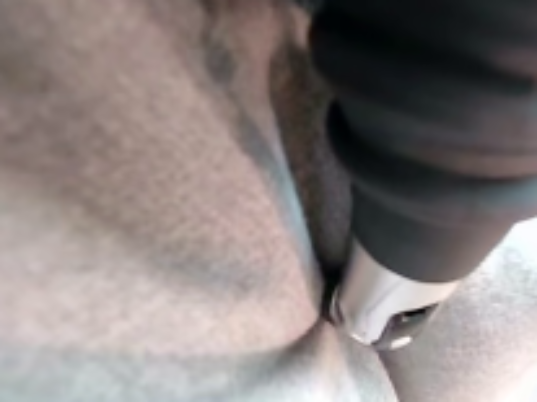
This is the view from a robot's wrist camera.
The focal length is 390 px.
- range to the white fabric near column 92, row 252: 6 centimetres.
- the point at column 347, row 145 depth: 7 centimetres.
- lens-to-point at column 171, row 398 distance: 6 centimetres.
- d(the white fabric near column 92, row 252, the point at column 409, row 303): 6 centimetres.
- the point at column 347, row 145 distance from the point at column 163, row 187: 3 centimetres.
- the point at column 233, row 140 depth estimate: 7 centimetres.
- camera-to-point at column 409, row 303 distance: 8 centimetres.
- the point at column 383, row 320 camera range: 8 centimetres.
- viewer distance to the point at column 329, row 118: 8 centimetres.
